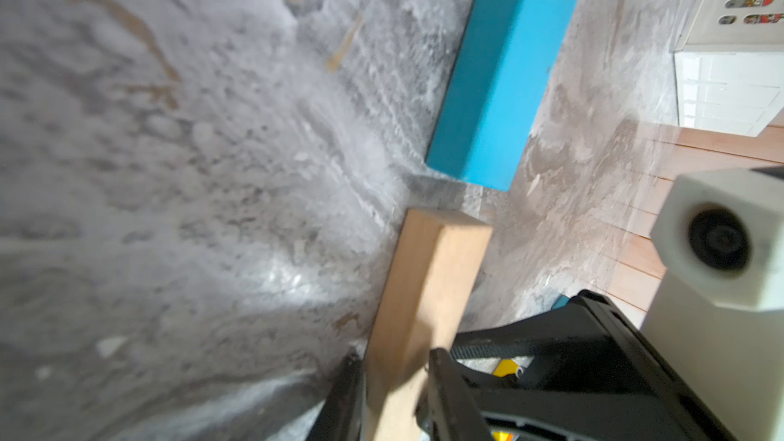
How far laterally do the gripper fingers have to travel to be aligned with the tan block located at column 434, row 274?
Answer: My estimate is 1.1 centimetres to the right.
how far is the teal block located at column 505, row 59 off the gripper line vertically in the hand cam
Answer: The teal block located at column 505, row 59 is 8.4 centimetres up.
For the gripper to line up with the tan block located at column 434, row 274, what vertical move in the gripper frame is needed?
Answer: Around 3.3 centimetres up, I think.
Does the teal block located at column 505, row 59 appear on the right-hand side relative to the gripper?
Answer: Yes.
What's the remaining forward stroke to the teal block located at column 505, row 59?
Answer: 1.6 centimetres in the pointing direction.
